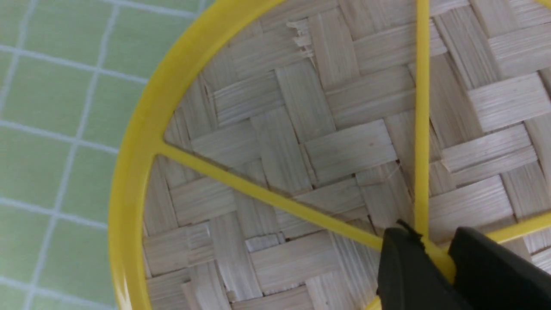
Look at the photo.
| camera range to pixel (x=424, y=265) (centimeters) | 9.4 |
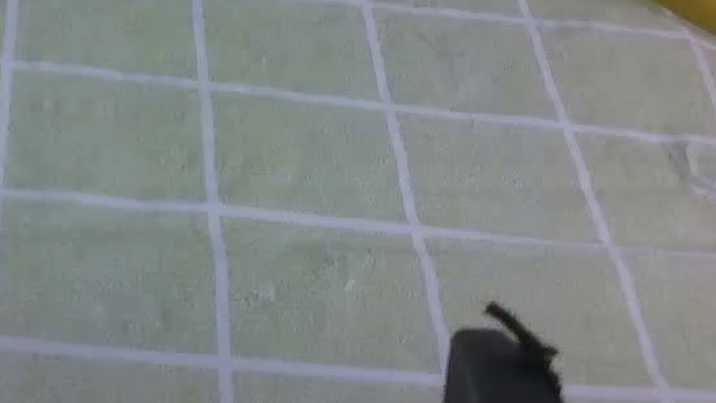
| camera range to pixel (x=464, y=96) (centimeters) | 31.2 |
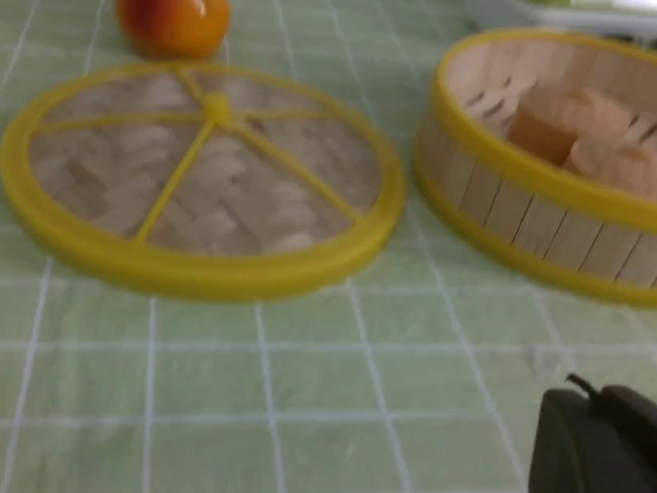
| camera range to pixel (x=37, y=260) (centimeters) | 33.4 |
